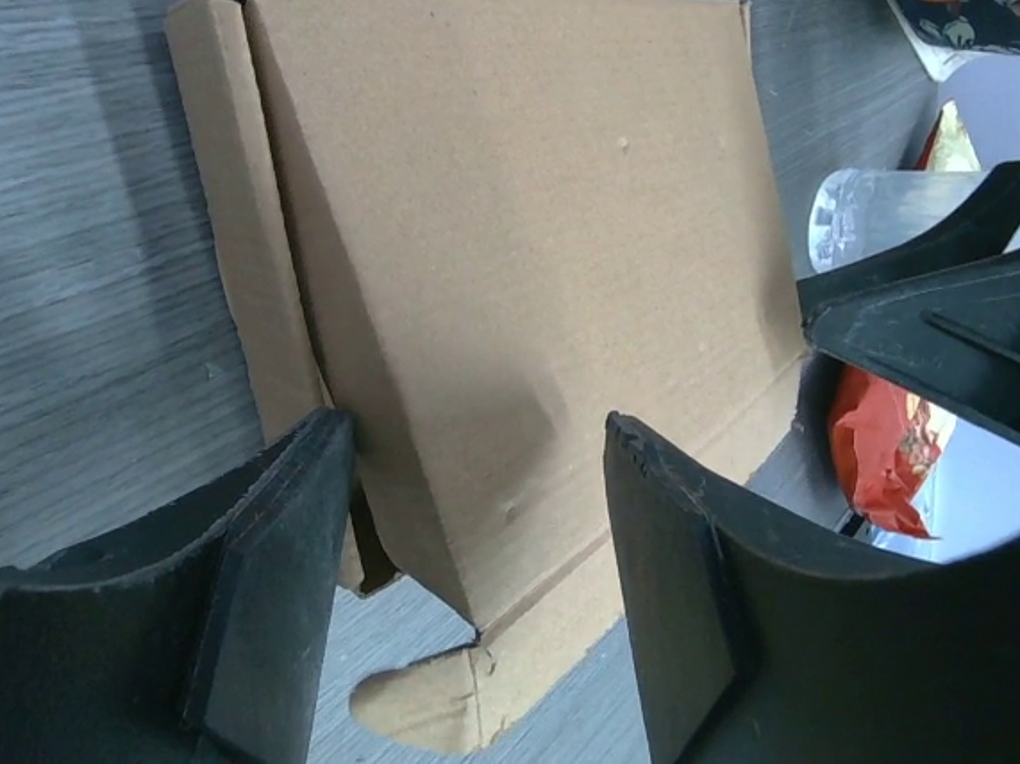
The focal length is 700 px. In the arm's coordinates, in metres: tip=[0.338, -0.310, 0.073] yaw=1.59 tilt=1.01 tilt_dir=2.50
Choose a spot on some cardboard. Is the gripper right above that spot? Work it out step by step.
Cardboard: pixel (497, 211)
Where the gripper would land: (477, 425)
Error right in the picture ≈ 0.013 m
Error up in the picture ≈ 0.045 m
Picture right, in the arm's axes = (cos(yaw), sin(yaw)) = (cos(1.59), sin(1.59)) = (-0.019, 1.000)
Picture up, in the arm's axes = (-sin(yaw), cos(yaw)) = (-1.000, -0.019)
Move = error right · picture right + error up · picture up = 0.013 · (-0.019, 1.000) + 0.045 · (-1.000, -0.019) = (-0.045, 0.012) m
Goal = tip + move = (0.338, -0.310) + (-0.045, 0.012) = (0.293, -0.298) m
Distance to move = √((-0.045)² + 0.012²) = 0.047 m
Lined up (within 0.02 m)? 0.047 ≥ 0.02, so no
